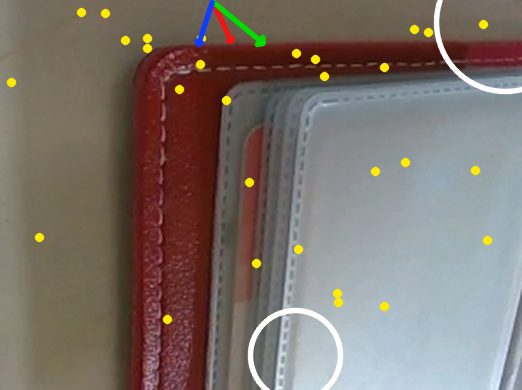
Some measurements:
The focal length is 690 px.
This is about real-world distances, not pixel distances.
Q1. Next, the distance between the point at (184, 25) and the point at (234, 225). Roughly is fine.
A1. about 1 inch

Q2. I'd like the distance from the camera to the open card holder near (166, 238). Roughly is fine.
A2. about 4 inches

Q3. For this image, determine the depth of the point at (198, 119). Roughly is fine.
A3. about 4 inches

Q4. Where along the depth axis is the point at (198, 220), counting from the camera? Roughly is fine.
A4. about 4 inches

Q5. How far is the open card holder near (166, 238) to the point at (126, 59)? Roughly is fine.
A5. about 1 inch

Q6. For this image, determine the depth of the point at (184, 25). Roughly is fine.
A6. about 4 inches

